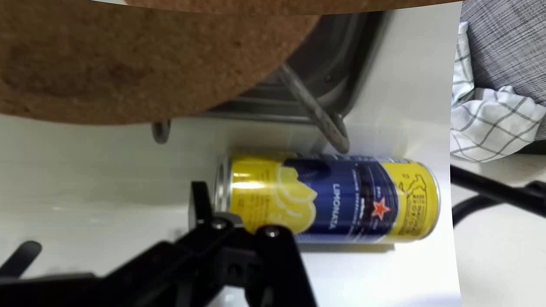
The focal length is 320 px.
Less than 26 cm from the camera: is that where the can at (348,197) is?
Yes
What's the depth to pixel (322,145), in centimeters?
21.7 cm
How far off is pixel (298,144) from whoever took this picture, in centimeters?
21.6 cm
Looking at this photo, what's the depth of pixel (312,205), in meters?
0.177 m
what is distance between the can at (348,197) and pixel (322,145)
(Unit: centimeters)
5.0 cm
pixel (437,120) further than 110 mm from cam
Yes
